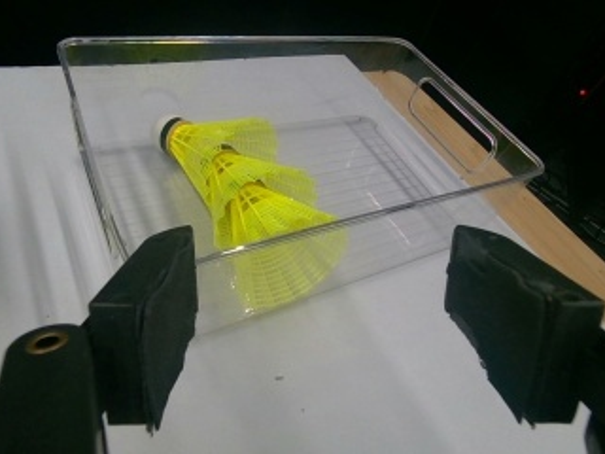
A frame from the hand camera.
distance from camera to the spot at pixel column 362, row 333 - 24.3 centimetres.
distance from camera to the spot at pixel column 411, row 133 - 39.8 centimetres.
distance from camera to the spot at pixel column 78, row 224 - 23.3 centimetres.
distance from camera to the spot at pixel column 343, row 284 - 26.0 centimetres.
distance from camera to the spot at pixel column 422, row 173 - 36.2 centimetres.
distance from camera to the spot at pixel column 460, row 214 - 25.3 centimetres.
